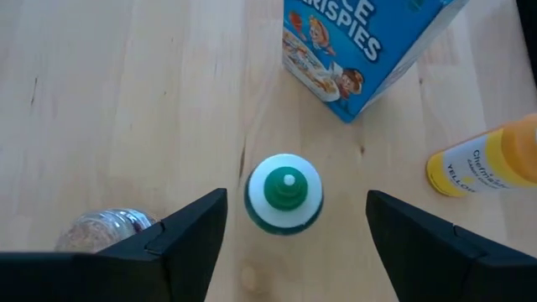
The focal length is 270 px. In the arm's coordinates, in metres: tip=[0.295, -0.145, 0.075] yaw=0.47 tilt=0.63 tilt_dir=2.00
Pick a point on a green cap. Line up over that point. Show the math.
Green cap: pixel (284, 193)
Spot straight below the gripper: (296, 201)
Error right in the image ≈ -0.006 m
Error up in the image ≈ 0.000 m
Image right, in the arm's axes = (cos(yaw), sin(yaw)) = (cos(0.47), sin(0.47)) = (0.892, 0.453)
Image up, in the arm's axes = (-sin(yaw), cos(yaw)) = (-0.453, 0.892)
Move = error right × image right + error up × image up = -0.006 × (0.892, 0.453) + 0.000 × (-0.453, 0.892) = (-0.005, -0.003) m
Goal = tip + move = (0.295, -0.145) + (-0.005, -0.003) = (0.290, -0.148) m
Length of the move = √((-0.005)² + (-0.003)²) = 0.006 m
Lined up before moving (within 0.02 m)? 0.006 < 0.02, so yes
